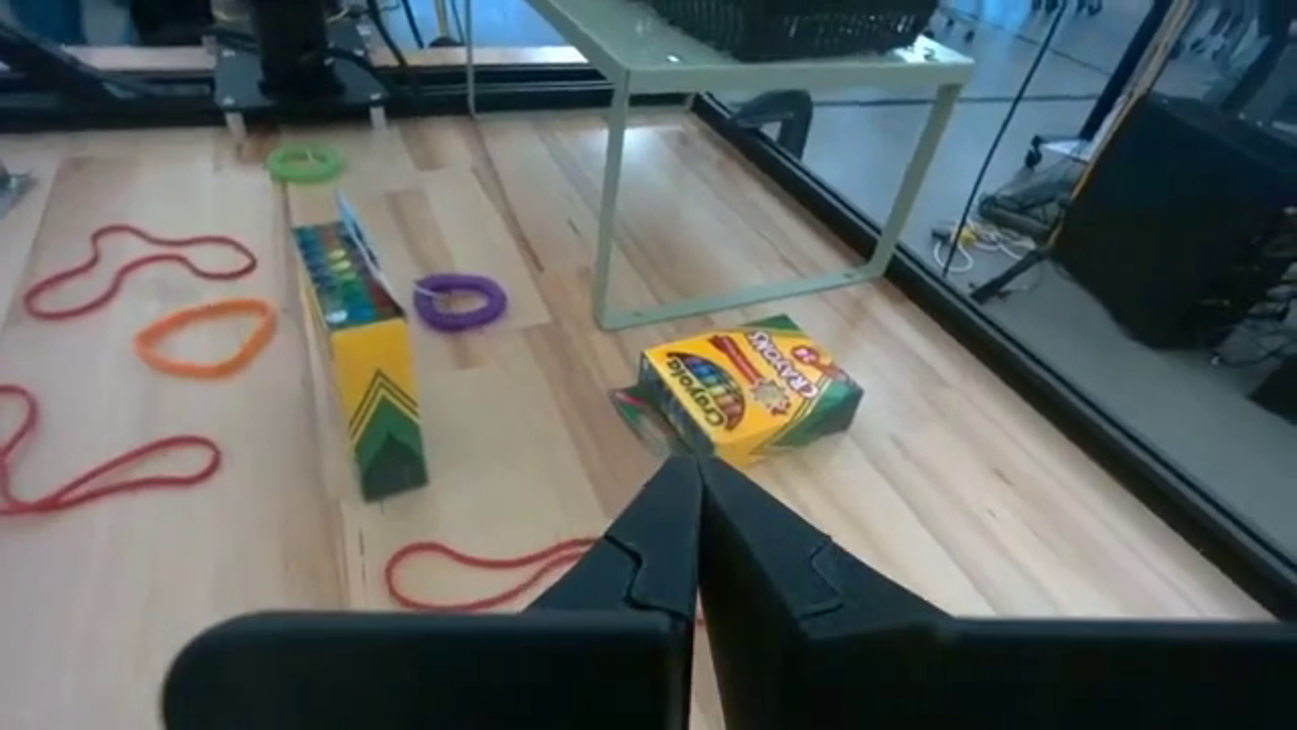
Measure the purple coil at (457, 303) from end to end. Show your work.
Real size: about 5.2 cm
Edge pixels: (414, 303), (505, 303)
Size in the image = 505 - 414 = 91 px
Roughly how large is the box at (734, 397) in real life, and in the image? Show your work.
Real size: about 10.1 cm
Edge pixels: (662, 416), (841, 369)
Size in the image = sqrt((841 - 662)^2 + (416 - 369)^2) = 185 px
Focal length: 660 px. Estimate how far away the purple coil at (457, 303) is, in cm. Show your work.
Distance = focal length * real size / size in the image = 660 * 5.2 / 91 = 37.7 cm
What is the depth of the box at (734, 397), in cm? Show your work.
Distance = focal length * real size / size in the image = 660 * 10.1 / 185 = 36.0 cm
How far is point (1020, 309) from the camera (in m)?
2.043
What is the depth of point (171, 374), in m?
0.326
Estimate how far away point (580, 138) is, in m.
0.593
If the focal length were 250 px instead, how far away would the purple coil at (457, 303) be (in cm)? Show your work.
Distance = focal length * real size / size in the image = 250 * 5.2 / 91 = 14.3 cm
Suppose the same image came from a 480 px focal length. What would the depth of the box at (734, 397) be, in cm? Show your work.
Distance = focal length * real size / size in the image = 480 * 10.1 / 185 = 26.2 cm
